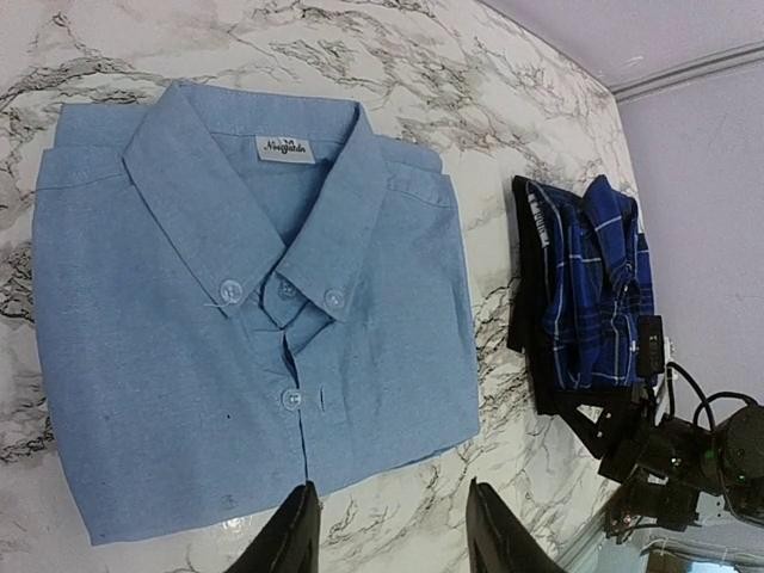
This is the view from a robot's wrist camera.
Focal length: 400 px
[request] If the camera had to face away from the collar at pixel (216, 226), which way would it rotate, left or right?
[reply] right
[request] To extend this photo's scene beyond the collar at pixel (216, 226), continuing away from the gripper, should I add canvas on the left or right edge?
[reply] left
